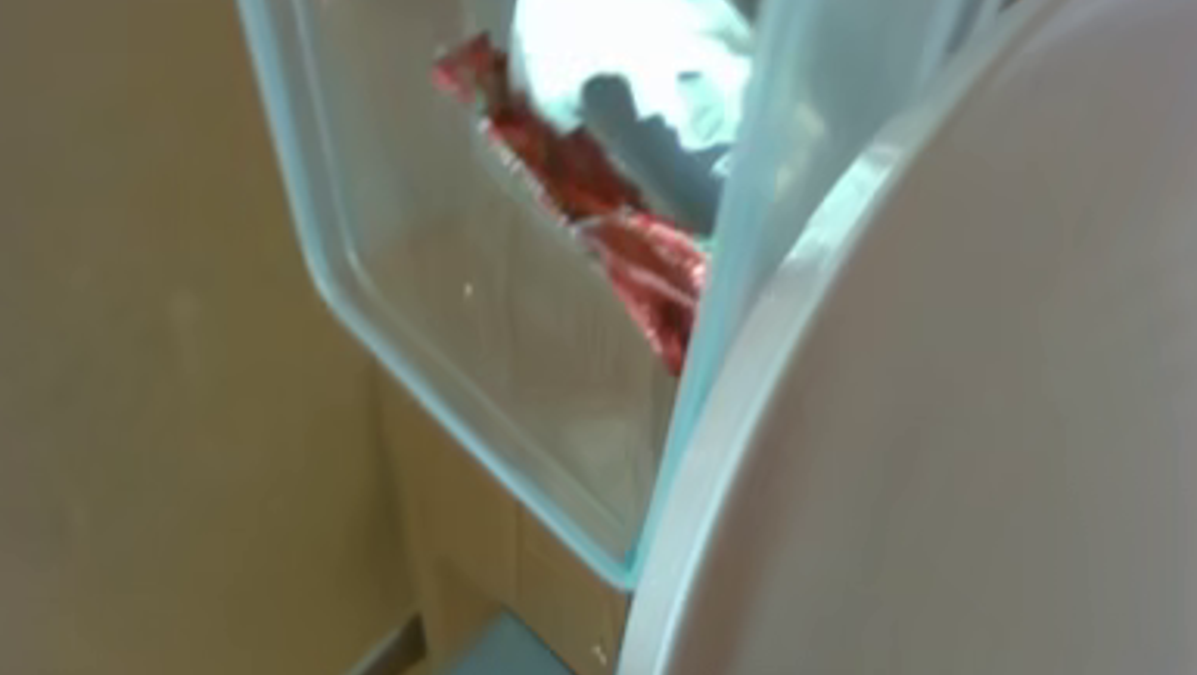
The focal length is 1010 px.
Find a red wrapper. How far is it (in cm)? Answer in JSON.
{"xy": [648, 256], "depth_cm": 35.5}
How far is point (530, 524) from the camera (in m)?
0.71
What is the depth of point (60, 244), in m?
0.50
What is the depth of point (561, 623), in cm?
79.0
